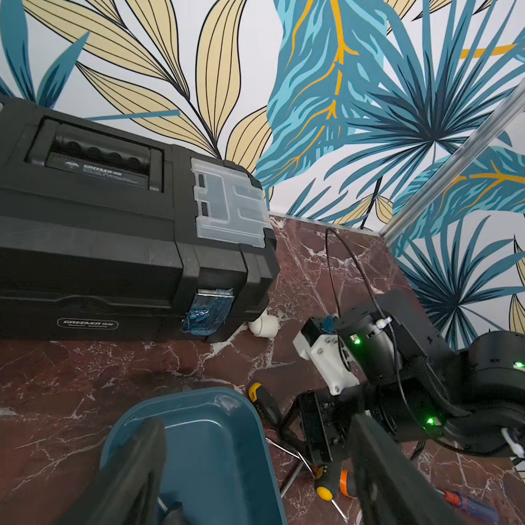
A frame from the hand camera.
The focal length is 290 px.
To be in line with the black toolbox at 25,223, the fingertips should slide 18.6 centimeters to the left.
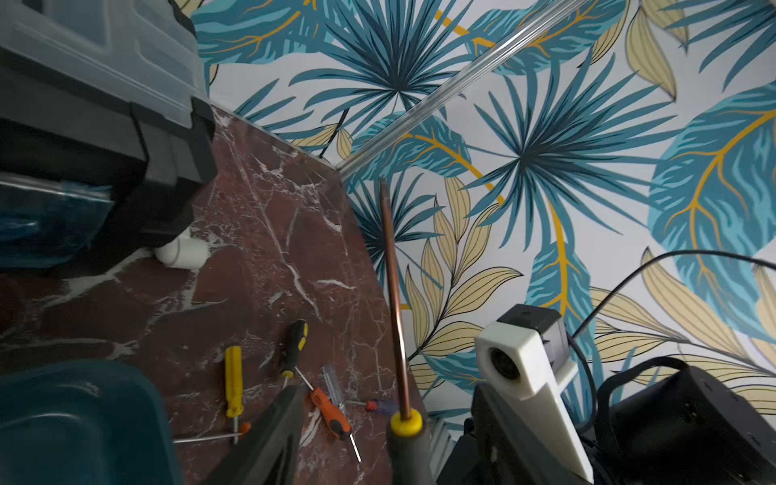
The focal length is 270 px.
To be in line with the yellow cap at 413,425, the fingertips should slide 1.0 centimeters to the right.
